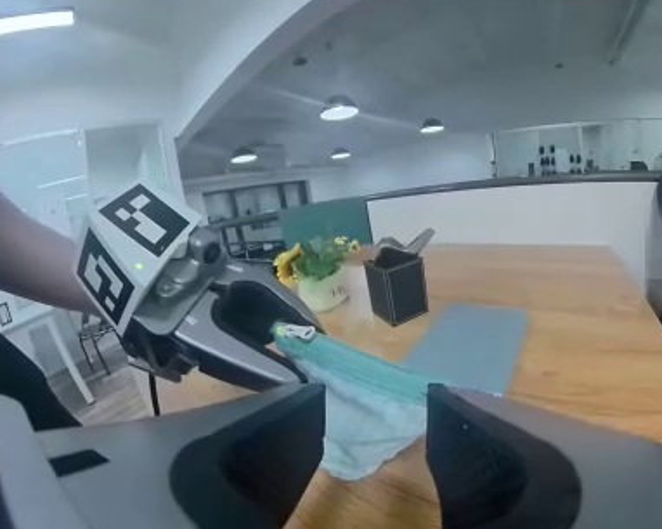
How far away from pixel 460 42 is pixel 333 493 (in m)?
4.425

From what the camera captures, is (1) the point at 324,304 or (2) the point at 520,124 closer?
(1) the point at 324,304

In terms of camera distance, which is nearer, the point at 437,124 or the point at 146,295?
the point at 146,295

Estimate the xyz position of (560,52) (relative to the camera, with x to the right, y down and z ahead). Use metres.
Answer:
(3.261, -3.172, 2.269)

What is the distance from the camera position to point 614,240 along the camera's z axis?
1.683 feet

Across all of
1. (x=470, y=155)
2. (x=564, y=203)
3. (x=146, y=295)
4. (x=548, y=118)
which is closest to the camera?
(x=146, y=295)

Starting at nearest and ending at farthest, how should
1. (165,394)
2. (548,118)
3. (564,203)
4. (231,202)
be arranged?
(165,394)
(564,203)
(548,118)
(231,202)

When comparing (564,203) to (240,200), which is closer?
(564,203)

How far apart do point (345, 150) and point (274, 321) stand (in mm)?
5597

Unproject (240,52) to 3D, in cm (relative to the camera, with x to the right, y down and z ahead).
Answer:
(-78.8, -165.8, 173.2)

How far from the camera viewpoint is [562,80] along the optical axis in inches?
106.18

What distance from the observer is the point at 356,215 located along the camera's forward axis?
1.202 metres

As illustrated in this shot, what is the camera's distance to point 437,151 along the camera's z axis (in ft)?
15.087

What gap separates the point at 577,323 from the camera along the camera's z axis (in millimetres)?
314

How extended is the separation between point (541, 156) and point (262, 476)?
18.550 ft

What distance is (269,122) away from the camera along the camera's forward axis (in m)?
4.384

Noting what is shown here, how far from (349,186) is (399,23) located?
11.336ft

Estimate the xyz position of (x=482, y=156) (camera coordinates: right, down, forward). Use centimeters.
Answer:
(280.3, -203.9, 417.4)

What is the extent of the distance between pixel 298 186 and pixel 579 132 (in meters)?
5.786

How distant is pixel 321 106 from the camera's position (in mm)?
4143

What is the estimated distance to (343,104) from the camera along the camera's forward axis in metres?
3.976

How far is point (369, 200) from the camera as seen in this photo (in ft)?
3.677

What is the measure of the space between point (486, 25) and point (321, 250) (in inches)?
157.14
